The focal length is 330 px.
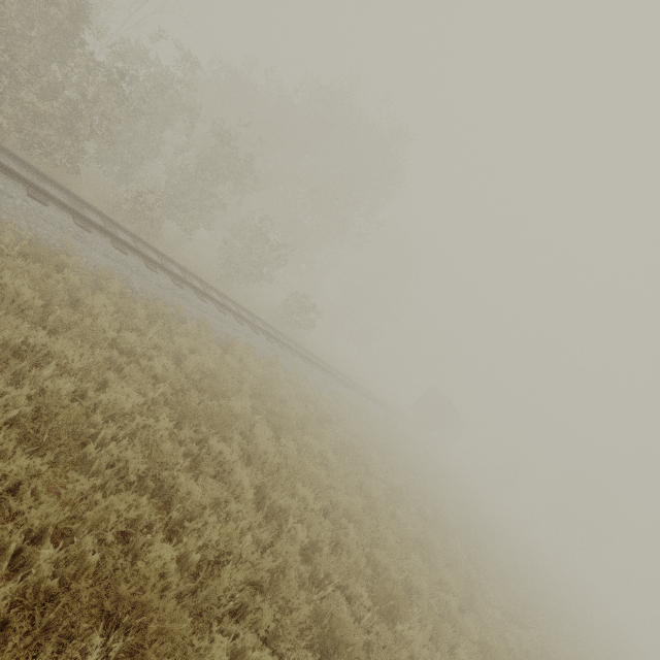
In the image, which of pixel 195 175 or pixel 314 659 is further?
pixel 195 175

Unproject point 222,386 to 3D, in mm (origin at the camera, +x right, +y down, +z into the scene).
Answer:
(-2442, 1273, 7477)

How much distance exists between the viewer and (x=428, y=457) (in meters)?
26.8

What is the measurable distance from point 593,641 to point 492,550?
6.92 m

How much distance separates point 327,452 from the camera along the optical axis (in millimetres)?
10281

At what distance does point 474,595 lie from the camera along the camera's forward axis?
927 centimetres

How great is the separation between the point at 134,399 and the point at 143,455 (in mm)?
847

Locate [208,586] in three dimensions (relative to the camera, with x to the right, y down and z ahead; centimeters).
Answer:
(-139, 293, 378)

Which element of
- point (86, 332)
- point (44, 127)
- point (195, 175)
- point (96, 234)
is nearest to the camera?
point (86, 332)

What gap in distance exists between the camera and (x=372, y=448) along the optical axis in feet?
48.1

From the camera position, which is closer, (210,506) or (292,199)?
(210,506)

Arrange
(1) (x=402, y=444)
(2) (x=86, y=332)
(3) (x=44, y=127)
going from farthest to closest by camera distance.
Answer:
(1) (x=402, y=444) > (3) (x=44, y=127) > (2) (x=86, y=332)

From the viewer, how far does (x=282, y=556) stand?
4.89 metres

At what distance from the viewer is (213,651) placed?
315cm

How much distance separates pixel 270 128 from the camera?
86.3ft

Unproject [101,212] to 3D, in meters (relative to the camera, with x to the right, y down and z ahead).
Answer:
(-6.98, -3.58, 10.09)

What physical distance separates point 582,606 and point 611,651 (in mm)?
6763

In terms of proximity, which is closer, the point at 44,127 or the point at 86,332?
the point at 86,332

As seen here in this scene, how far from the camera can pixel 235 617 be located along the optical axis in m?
3.79

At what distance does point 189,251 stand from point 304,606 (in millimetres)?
18333

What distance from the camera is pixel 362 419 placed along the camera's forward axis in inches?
701

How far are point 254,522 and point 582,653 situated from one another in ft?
51.7
